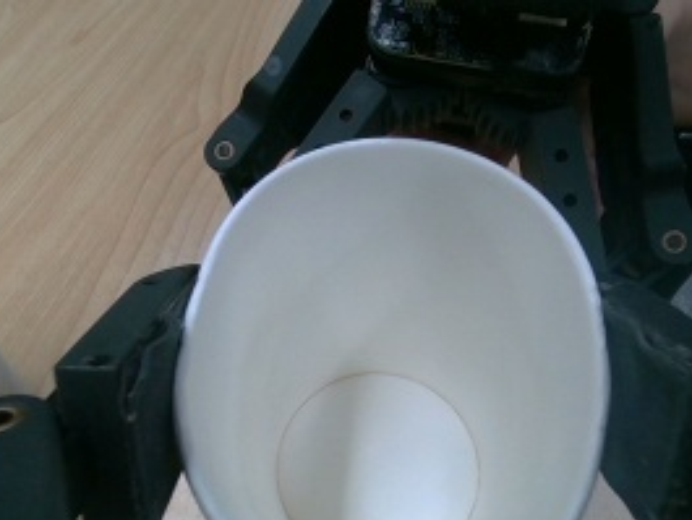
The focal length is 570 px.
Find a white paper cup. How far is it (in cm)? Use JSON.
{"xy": [390, 388], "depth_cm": 12.8}
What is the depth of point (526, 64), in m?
0.123
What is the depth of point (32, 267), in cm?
25.5
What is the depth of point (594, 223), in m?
0.125
